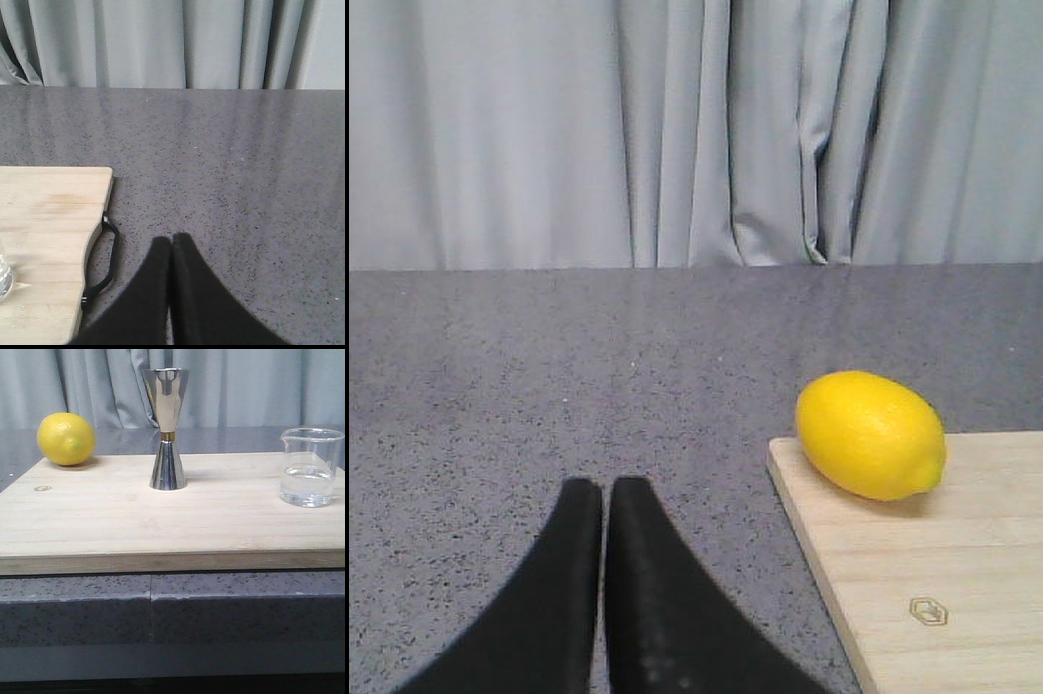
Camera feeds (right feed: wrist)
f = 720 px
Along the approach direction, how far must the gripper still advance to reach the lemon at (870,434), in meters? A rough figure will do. 0.24 meters
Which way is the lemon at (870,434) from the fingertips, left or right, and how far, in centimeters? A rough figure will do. right by 14 centimeters
